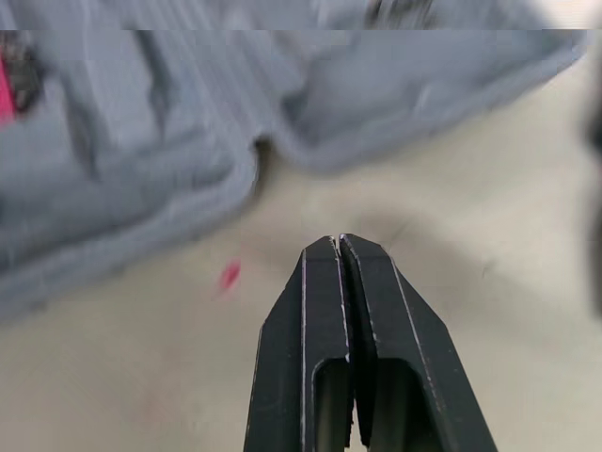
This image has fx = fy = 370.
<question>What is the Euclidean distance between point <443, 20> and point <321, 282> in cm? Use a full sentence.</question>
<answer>The 3D distance between point <443, 20> and point <321, 282> comes to 14.2 cm.</answer>
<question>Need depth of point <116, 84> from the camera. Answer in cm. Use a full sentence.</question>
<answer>Point <116, 84> appears at a camera distance of 12.7 cm.</answer>
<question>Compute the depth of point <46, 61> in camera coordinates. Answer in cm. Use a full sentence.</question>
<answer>In camera coordinates, point <46, 61> has a depth of 13.2 cm.</answer>
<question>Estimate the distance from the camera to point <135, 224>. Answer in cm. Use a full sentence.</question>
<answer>From the look of it, point <135, 224> is 11.2 cm from the camera.</answer>
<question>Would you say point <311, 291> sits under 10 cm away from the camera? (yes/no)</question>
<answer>Yes.</answer>
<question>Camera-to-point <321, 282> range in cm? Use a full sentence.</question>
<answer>The camera sees point <321, 282> at a depth of 7.0 cm.</answer>
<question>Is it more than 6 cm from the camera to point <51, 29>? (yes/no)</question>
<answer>Yes.</answer>
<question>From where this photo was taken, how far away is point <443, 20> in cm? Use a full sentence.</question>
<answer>Along the camera's viewing axis, point <443, 20> is 15.5 cm out.</answer>
